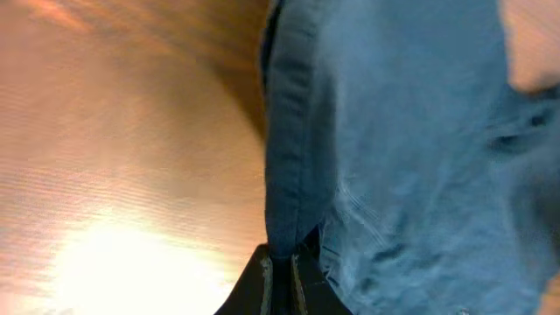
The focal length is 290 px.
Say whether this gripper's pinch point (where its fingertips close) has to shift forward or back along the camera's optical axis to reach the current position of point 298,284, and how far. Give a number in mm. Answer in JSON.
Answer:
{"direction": "back", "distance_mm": 29}

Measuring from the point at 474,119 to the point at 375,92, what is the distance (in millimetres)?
139

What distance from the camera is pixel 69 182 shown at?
193mm

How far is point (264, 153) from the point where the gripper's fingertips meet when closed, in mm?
151

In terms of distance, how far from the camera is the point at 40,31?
187 mm

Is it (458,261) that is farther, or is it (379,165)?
(458,261)

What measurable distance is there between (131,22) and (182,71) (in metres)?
0.048

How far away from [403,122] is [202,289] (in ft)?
0.793

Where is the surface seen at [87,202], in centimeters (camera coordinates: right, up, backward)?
(-13.6, -3.1, -19.7)

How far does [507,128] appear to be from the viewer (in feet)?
1.098

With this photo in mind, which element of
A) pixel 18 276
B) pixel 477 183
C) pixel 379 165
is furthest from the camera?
pixel 477 183

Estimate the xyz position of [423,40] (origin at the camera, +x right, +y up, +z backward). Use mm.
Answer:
(143, 119, -286)

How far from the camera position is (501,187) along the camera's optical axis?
1.100 ft

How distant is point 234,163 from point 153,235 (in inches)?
3.21

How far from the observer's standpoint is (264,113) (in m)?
0.238

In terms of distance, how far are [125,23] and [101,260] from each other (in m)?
0.172

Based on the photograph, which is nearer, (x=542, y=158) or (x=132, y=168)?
(x=132, y=168)

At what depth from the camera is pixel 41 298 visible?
0.188m

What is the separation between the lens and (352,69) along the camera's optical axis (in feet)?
0.833

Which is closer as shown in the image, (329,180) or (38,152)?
(38,152)

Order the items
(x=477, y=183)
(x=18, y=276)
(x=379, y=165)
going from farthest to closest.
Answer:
1. (x=477, y=183)
2. (x=379, y=165)
3. (x=18, y=276)

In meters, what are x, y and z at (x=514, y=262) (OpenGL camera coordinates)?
(0.288, -0.129, -0.349)

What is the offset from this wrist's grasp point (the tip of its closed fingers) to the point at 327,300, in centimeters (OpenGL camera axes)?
(1.0, 0.4, 3.6)

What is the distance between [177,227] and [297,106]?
13.4 centimetres

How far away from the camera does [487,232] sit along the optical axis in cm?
33.4

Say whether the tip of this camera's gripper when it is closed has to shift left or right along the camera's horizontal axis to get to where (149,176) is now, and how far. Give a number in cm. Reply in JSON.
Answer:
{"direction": "left", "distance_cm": 9.8}

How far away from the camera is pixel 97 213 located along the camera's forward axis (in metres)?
0.199
